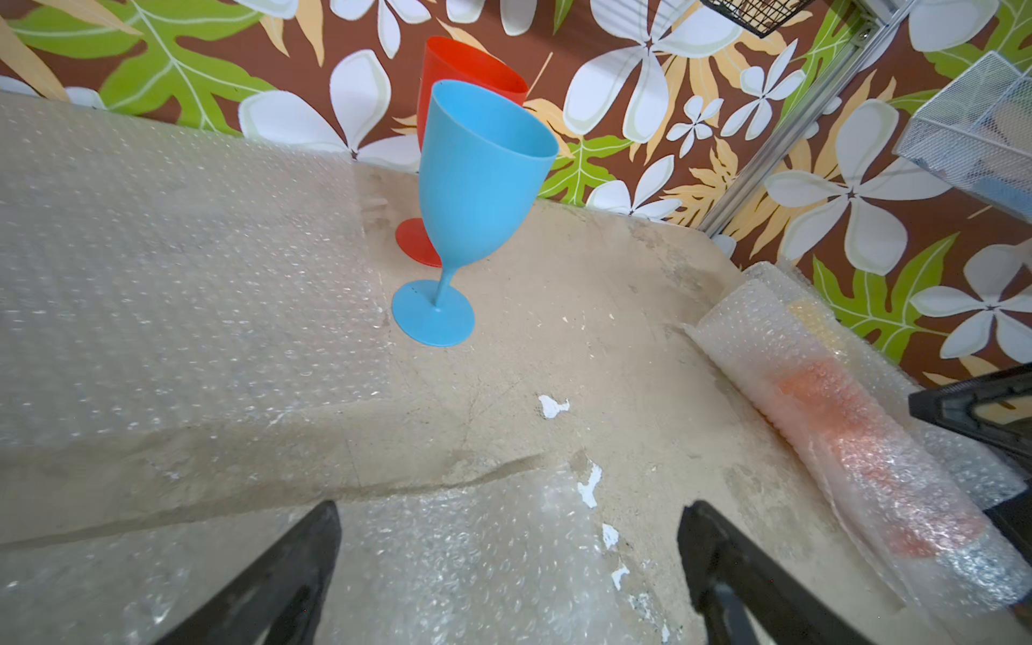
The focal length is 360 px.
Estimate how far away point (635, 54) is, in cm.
49.2
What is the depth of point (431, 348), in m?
0.301
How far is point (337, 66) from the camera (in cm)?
39.5
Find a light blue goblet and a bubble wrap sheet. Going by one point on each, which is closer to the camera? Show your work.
Light blue goblet: pixel (489, 149), depth ≈ 18.8 cm
Bubble wrap sheet: pixel (919, 529), depth ≈ 31.3 cm
Comparison: 18.8 < 31.3
Closer to the camera: light blue goblet
